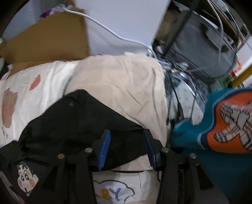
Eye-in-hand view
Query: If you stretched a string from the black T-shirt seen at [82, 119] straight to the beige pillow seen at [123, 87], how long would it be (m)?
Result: ~0.121 m
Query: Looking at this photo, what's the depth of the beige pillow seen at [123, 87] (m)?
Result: ~0.234 m
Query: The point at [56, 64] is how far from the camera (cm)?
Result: ~27.6 cm
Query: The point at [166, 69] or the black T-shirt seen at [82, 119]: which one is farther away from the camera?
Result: the point at [166, 69]
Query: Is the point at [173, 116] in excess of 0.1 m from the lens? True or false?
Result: true
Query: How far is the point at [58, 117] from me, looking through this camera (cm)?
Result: ~18.1 cm
